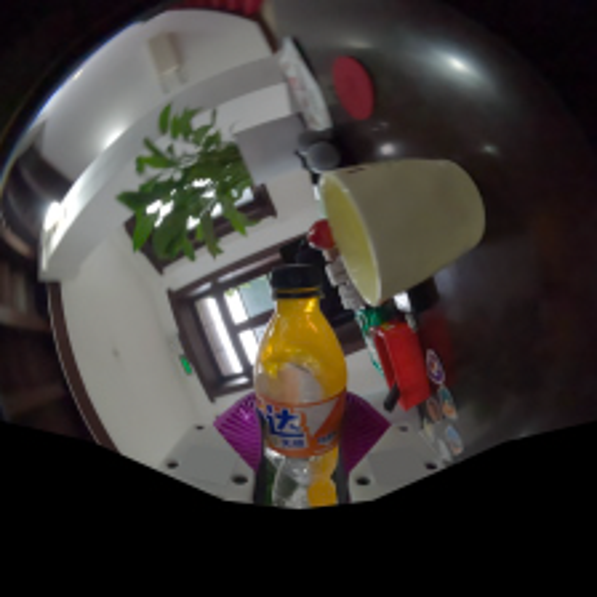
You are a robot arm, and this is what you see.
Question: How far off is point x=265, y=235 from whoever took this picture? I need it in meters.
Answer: About 3.522 meters

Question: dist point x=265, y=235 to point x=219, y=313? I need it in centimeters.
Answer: About 151.0 centimeters

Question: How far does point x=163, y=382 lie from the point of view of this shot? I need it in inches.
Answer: About 113.9 inches

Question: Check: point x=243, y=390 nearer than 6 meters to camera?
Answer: Yes

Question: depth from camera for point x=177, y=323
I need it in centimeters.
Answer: About 338.3 centimeters

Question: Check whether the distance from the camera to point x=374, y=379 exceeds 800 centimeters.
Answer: No

